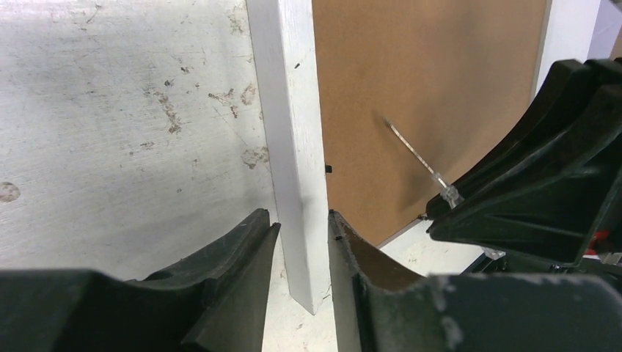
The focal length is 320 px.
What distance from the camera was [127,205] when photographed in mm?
134

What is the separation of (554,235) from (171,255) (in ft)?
0.701

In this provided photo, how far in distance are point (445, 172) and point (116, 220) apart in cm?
23.6

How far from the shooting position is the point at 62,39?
0.108 meters

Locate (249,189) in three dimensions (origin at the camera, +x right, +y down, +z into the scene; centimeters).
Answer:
(-3.2, 0.5, 17.1)

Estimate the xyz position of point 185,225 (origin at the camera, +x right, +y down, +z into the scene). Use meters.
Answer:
(-0.060, 0.022, 0.152)

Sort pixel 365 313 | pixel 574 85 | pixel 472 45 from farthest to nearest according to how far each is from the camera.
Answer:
pixel 472 45 > pixel 574 85 > pixel 365 313

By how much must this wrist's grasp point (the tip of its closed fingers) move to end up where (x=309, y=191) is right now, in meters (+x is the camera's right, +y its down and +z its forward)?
(0.005, -0.011, 0.015)

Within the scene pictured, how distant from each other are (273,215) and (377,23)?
0.402 ft

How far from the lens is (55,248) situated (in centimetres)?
12.1

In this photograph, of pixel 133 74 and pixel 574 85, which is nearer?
pixel 133 74

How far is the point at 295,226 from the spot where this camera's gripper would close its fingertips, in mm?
27

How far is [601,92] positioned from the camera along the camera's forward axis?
0.145 metres

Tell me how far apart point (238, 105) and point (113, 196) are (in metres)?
0.068

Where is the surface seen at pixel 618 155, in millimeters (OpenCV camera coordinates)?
(142, -11, 144)

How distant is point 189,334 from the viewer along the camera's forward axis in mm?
59

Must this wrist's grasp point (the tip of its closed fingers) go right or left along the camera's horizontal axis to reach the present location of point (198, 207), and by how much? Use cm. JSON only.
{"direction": "left", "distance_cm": 4.9}

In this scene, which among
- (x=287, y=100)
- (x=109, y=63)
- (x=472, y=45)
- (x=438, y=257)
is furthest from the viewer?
(x=438, y=257)

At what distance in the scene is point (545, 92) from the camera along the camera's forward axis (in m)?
0.182

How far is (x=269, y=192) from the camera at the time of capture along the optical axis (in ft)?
0.588

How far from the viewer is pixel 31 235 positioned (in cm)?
11.6

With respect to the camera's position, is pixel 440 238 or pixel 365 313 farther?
pixel 440 238

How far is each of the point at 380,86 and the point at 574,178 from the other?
0.369 ft

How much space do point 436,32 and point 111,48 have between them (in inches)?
7.47

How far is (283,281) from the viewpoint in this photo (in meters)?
0.204

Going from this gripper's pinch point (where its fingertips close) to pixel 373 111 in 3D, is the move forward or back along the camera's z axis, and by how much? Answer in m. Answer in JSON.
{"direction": "forward", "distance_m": 0.040}

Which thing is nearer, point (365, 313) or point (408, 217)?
point (365, 313)
